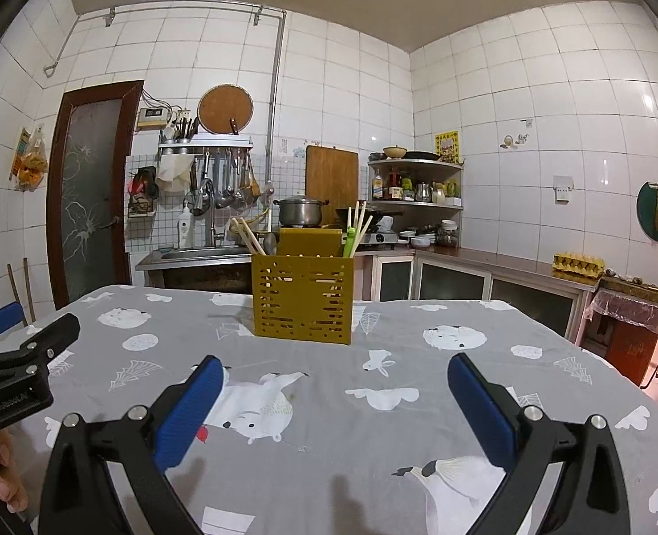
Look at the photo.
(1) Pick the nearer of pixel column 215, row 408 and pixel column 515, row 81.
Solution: Pixel column 215, row 408.
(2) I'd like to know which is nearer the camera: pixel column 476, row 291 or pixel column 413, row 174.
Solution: Pixel column 476, row 291.
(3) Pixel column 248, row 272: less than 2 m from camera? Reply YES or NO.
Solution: YES.
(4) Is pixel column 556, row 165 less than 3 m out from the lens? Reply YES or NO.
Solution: YES.
